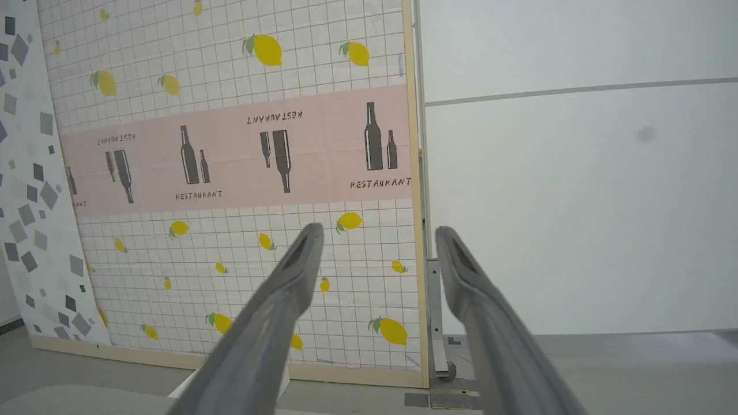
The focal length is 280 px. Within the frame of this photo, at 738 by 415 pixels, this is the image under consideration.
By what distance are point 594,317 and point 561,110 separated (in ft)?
2.321

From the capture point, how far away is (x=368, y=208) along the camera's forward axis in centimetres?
82.7

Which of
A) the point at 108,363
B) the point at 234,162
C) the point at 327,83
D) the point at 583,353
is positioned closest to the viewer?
the point at 327,83

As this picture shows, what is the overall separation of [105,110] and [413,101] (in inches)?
40.58

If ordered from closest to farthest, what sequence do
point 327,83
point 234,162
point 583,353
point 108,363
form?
point 327,83 → point 234,162 → point 583,353 → point 108,363

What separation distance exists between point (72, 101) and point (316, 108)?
912 mm

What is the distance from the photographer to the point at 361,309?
2.897ft

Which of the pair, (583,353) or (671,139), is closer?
(671,139)

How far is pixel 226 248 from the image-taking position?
36.68 inches

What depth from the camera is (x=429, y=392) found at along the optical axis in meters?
0.882

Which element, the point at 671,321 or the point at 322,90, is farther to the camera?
the point at 671,321

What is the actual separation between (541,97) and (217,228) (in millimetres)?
1109

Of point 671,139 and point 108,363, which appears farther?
point 108,363

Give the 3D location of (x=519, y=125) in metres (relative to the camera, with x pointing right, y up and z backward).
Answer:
(0.472, 0.250, -0.892)

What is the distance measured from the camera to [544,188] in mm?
911

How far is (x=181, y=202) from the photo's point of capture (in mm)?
933

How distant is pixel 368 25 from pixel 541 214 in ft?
2.562

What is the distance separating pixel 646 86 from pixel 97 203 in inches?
73.32

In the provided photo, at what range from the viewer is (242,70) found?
82.7cm

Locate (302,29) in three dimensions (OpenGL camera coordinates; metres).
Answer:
(-0.186, 0.488, -0.779)

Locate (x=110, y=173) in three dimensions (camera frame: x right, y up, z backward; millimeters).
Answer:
(-909, 112, -966)

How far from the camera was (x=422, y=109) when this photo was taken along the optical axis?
36.31 inches

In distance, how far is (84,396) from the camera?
486mm
